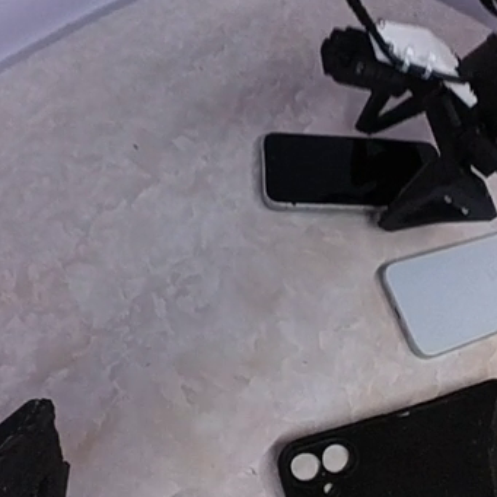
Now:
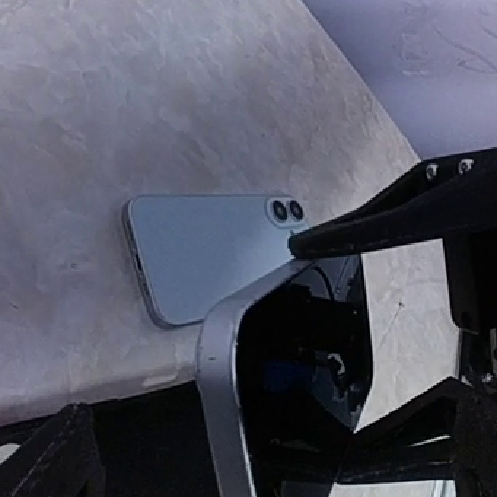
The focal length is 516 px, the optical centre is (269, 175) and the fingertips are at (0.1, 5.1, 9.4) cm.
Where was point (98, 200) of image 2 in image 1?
[360, 275]
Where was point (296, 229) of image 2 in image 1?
out of view
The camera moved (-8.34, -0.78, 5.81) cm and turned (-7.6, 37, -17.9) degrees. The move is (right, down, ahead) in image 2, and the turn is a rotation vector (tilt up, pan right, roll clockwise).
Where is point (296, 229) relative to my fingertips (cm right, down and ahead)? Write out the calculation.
In image 1: out of view, so can't triangulate
Depth by eye ≈ 34.8 cm
Right of the camera = (x − centre x) × depth / focal length = (296 − 269) × 34.8 / 516 = 1.8 cm
Down from the camera = (y − centre y) × depth / focal length = (229 − 175) × 34.8 / 516 = 3.6 cm
Offset = (right, down, depth) − fingertips = (1.8, 3.6, 34.8) − (0.1, 5.1, 9.4) = (1.7, -1.5, 25.4) cm
If I closed now, would that point be between the fingertips? no
